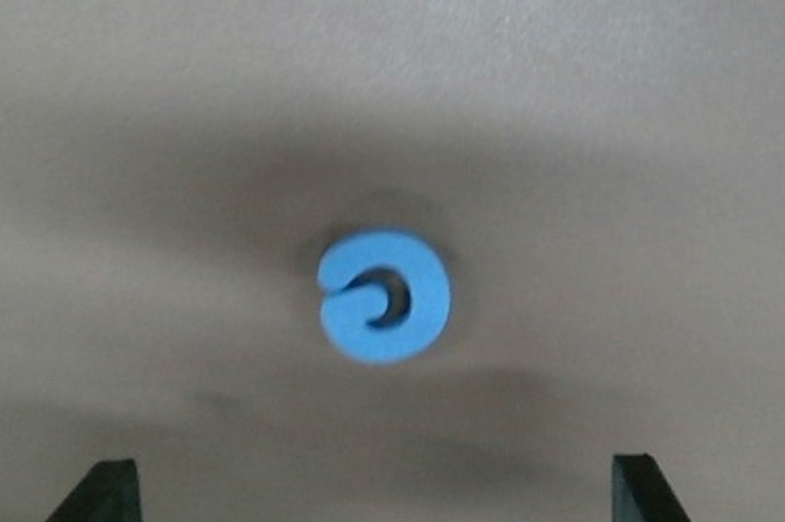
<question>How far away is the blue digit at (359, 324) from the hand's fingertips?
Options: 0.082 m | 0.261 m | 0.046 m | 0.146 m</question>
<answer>0.046 m</answer>
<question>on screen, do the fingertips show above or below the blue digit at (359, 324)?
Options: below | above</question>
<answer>below</answer>
